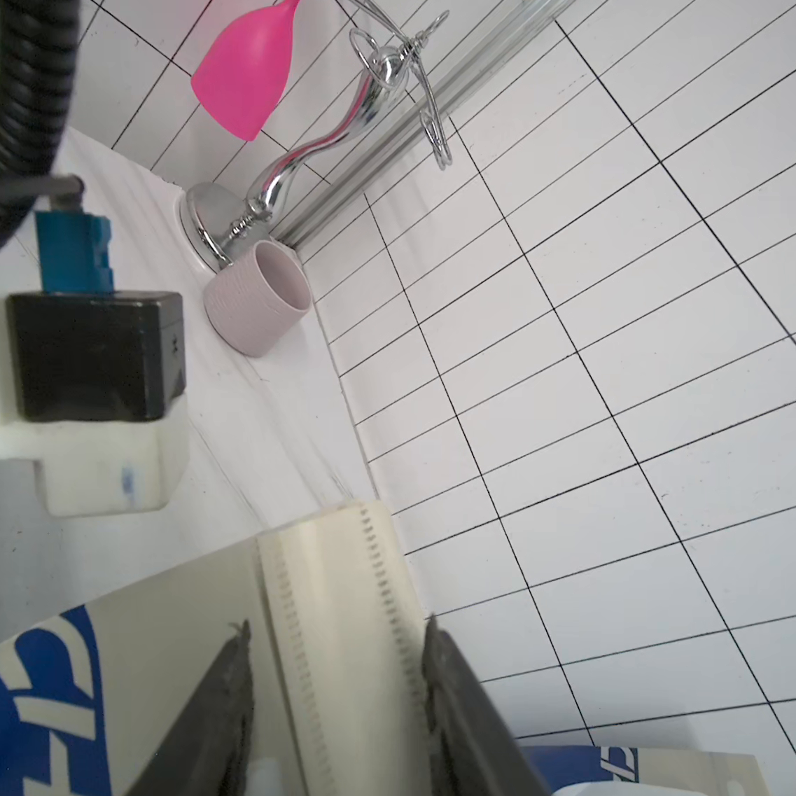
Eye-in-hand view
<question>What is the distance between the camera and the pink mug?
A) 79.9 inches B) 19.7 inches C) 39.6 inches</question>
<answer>B) 19.7 inches</answer>
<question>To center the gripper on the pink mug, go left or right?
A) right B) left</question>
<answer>B) left</answer>
